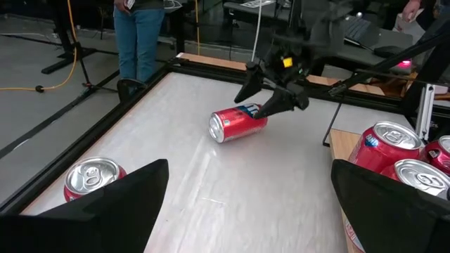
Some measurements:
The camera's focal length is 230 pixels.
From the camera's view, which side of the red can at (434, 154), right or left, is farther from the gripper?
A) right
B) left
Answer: A)
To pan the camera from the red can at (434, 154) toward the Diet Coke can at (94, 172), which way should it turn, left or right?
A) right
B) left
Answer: B)
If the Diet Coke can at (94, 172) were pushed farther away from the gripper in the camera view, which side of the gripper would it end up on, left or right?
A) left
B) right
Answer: A)
